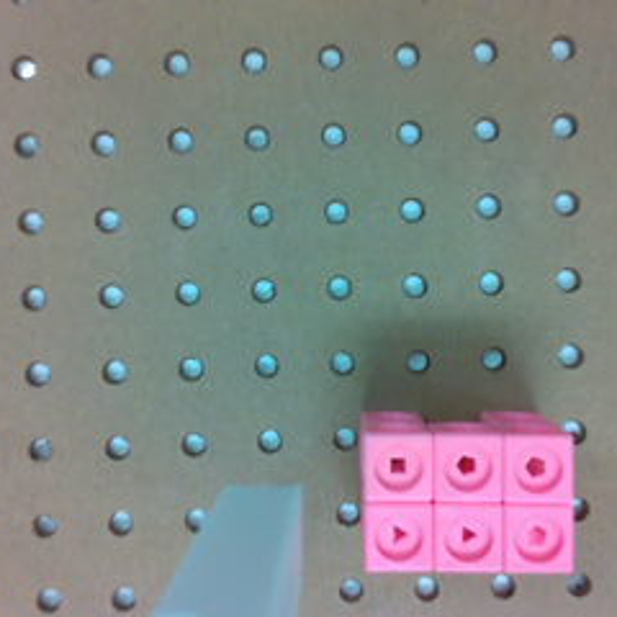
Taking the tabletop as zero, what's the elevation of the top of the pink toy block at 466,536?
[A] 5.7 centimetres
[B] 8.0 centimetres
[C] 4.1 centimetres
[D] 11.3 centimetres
C
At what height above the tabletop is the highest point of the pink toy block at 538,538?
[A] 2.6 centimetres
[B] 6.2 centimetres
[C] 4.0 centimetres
C
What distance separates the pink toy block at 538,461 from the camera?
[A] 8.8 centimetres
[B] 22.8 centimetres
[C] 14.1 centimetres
B
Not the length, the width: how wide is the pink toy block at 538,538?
1.9 centimetres
